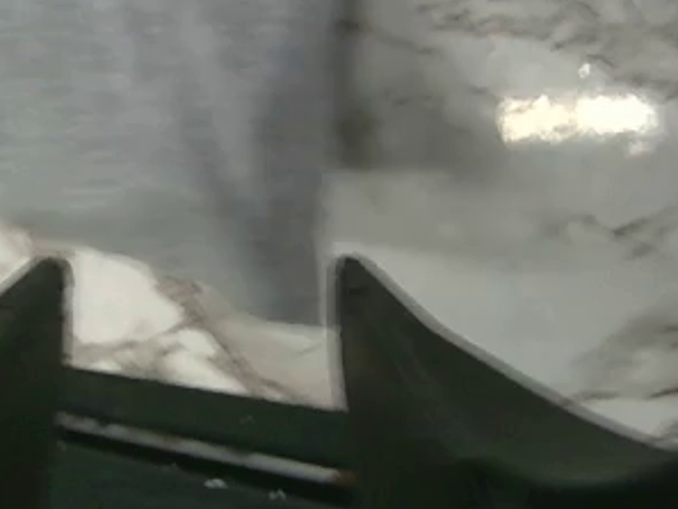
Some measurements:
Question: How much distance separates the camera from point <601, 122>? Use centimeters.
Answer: Approximately 20.2 cm.

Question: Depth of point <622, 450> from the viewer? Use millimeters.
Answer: Maybe 73 mm.

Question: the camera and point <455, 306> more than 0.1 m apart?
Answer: yes

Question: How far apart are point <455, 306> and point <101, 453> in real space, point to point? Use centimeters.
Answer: My estimate is 17.6 cm.

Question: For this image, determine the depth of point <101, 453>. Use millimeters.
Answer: Roughly 350 mm from the viewpoint.

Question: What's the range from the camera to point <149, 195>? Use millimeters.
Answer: 242 mm or so.

